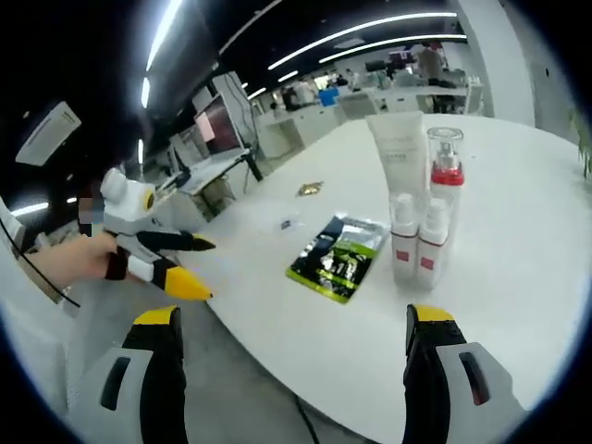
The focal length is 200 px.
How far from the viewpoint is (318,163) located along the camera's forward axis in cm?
65.9

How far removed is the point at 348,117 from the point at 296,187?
1759 mm

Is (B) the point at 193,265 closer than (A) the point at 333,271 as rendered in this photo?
No

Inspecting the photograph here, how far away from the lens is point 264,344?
22.1 cm

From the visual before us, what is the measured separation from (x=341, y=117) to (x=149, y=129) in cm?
219.2

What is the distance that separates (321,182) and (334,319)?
1.266ft

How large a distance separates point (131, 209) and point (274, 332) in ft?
0.784

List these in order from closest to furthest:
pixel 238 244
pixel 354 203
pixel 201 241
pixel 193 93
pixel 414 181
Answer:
pixel 414 181 → pixel 201 241 → pixel 354 203 → pixel 238 244 → pixel 193 93

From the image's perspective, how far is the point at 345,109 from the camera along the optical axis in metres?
1.809

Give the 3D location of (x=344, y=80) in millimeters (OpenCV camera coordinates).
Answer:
(1440, -4003, 4306)

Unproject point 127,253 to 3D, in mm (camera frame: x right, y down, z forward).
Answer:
(-184, 35, 158)

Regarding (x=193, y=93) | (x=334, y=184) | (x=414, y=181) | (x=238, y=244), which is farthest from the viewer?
(x=193, y=93)

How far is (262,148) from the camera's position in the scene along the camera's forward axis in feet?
11.406

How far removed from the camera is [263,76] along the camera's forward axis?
4072 mm

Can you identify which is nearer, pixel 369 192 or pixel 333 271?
pixel 333 271

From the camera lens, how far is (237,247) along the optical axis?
438 millimetres

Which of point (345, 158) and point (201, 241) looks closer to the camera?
point (201, 241)

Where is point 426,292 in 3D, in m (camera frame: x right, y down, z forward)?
(0.161, 0.085, 0.186)

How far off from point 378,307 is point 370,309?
0.034 feet

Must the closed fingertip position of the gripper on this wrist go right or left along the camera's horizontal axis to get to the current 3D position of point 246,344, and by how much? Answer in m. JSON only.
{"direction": "left", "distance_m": 0.076}

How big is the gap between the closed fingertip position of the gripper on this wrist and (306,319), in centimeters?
12.6

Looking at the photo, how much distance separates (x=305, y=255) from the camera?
325 mm

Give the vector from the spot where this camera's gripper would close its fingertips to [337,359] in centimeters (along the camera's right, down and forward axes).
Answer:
(3.7, 9.5, 4.6)

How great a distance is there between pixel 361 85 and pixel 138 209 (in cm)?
582.3

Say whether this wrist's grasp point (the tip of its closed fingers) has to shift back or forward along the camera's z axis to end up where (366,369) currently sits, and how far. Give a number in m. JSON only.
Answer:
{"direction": "forward", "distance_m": 0.022}

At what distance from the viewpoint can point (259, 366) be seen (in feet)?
0.667

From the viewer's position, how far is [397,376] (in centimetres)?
12.9
